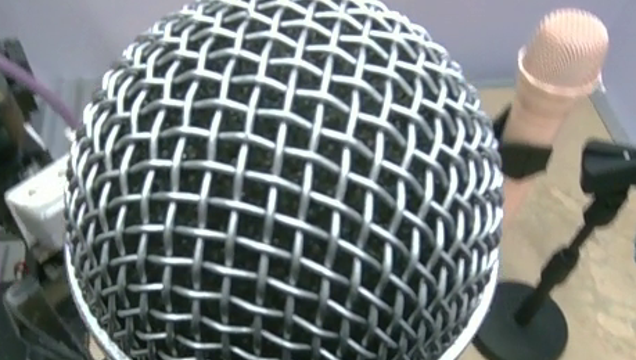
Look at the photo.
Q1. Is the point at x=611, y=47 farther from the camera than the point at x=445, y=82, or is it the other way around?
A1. The point at x=611, y=47

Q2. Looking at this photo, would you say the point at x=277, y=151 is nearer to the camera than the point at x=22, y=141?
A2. Yes

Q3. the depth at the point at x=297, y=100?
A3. 7.2 centimeters

